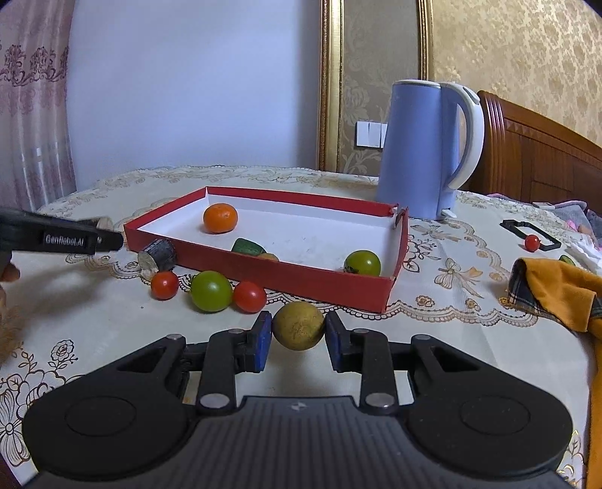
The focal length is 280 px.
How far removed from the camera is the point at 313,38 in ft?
2.731

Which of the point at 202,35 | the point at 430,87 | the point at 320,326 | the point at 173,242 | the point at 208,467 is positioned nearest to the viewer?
the point at 208,467

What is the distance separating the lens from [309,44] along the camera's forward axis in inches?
33.33

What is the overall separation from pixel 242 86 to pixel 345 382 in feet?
3.512

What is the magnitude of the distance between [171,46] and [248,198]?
96.0 centimetres

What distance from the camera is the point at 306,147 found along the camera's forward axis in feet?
3.373

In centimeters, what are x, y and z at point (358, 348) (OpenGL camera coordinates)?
(2.2, -3.5, -9.5)

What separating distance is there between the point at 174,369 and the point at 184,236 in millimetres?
310

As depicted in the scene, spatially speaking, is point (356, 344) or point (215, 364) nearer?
point (215, 364)

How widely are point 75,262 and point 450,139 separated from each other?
22.65 inches

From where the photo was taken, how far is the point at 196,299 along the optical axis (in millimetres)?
215

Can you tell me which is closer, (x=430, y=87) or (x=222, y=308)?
(x=222, y=308)

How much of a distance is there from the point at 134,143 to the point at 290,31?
2.616ft

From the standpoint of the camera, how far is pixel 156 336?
0.634 feet

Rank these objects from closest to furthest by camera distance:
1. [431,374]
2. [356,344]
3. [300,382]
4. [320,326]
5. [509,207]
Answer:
[431,374] < [356,344] < [320,326] < [300,382] < [509,207]

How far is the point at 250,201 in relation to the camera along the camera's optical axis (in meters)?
0.436

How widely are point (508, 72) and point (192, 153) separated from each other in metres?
1.410

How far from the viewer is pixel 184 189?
57.5 centimetres

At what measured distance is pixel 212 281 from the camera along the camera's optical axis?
0.707 ft

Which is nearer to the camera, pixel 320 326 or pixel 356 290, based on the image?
pixel 320 326

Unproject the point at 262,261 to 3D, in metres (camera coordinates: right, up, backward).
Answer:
(-0.029, -0.009, -0.237)

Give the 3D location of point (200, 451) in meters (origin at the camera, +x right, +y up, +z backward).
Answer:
(-0.018, -0.037, -0.040)

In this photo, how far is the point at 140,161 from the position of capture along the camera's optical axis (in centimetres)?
105.4
